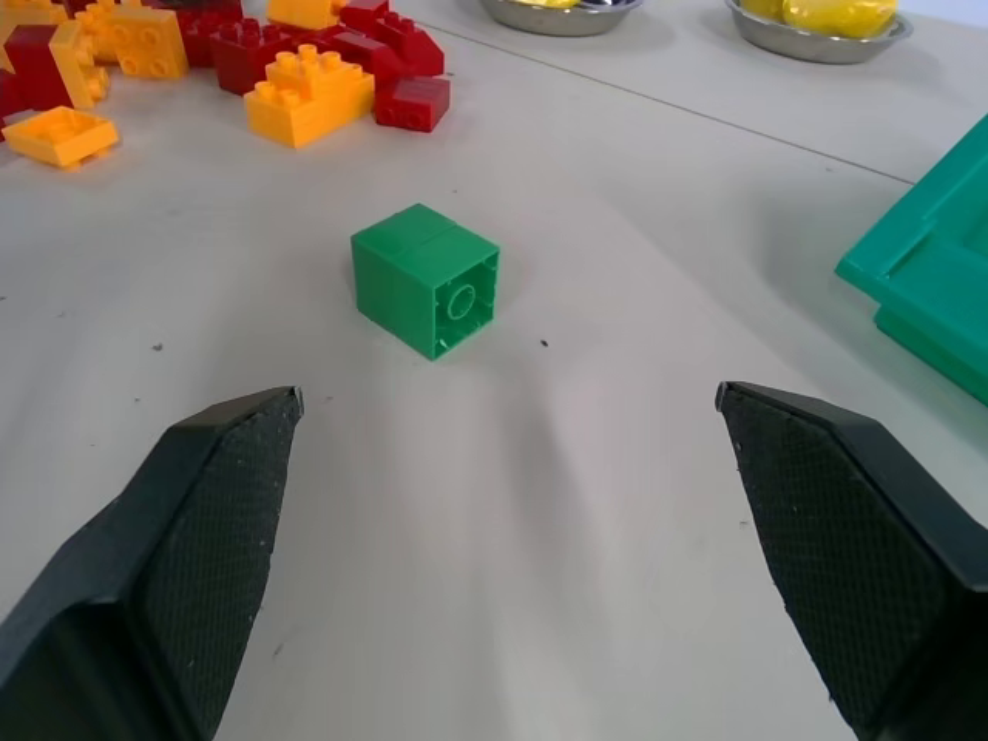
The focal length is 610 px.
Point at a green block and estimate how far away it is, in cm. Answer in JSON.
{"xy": [423, 270], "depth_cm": 18.5}
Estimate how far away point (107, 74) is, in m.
0.337
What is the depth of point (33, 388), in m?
0.181
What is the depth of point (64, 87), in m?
0.296
